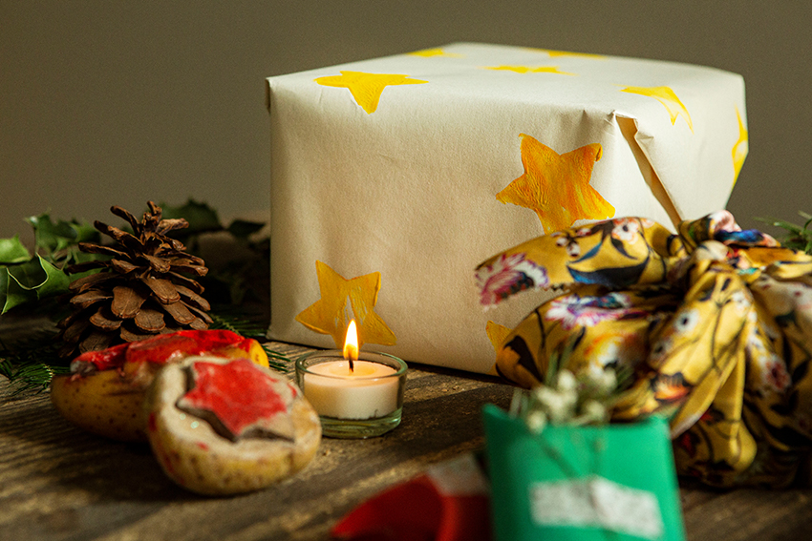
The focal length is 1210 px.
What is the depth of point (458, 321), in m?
0.50
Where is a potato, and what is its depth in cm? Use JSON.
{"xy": [131, 376], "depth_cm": 42.0}
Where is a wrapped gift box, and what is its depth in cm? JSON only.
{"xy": [470, 180], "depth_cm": 48.1}
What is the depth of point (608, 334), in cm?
39.5
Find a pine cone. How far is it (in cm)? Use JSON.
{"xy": [135, 287], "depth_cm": 48.8}
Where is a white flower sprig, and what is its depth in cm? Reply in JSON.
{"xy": [568, 400], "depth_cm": 35.4}
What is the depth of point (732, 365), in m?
0.39
